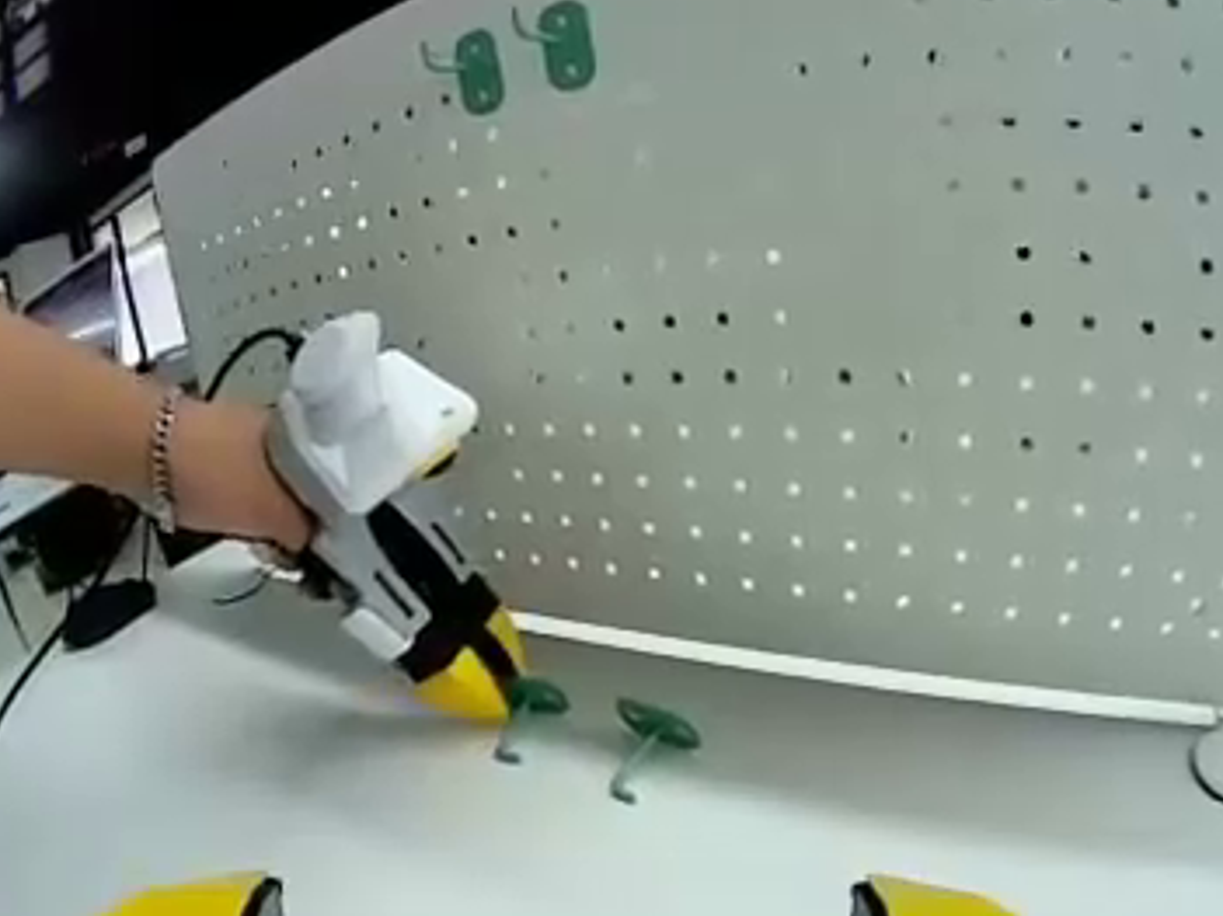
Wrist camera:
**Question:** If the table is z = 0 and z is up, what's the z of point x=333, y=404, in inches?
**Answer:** Around 7.0 inches.

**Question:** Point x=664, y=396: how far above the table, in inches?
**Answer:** Around 5.7 inches.

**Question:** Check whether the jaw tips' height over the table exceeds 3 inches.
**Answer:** Yes.

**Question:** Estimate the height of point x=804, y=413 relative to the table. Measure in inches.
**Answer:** Around 5.4 inches.

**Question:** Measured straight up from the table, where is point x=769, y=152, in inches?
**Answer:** Around 9.8 inches.

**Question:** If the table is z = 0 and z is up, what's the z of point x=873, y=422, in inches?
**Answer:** Around 5.3 inches.

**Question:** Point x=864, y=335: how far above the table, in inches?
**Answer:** Around 6.7 inches.

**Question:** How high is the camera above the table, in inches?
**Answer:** Around 8.8 inches.

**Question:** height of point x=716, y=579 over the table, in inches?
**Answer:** Around 2.0 inches.

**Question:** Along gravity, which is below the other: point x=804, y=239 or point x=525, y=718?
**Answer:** Point x=525, y=718.

